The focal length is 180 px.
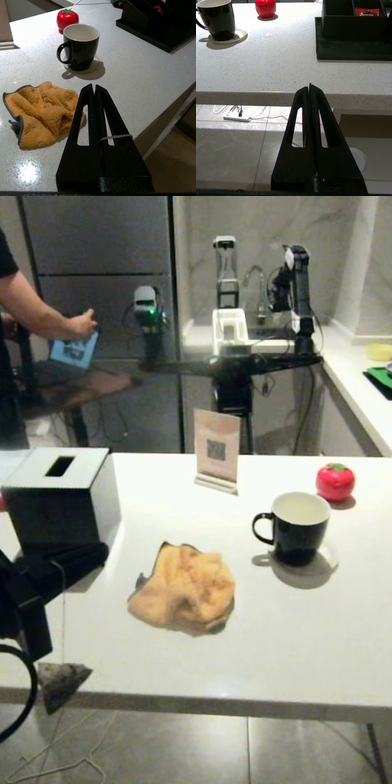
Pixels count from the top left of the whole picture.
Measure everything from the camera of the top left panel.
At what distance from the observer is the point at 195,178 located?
1200 millimetres

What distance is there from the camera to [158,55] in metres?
0.587

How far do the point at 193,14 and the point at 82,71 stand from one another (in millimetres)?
543

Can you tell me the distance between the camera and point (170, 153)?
1.281 m

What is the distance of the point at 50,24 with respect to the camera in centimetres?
63.6

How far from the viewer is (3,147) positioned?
0.298 meters

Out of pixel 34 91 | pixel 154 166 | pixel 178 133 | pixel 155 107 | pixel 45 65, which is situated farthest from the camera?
pixel 178 133

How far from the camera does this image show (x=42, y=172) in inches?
11.07

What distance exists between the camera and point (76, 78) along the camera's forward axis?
45.7cm

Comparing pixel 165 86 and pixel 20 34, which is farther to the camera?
pixel 20 34

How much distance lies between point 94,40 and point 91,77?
0.096m

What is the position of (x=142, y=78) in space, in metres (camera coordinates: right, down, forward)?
(0.119, -0.052, 0.494)

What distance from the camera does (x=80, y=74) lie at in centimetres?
47.0

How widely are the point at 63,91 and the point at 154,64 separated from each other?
1.013 feet

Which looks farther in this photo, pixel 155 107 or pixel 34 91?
pixel 155 107

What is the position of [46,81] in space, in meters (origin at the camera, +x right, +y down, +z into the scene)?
(-0.129, -0.042, 0.431)

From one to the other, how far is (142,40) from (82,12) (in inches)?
11.45
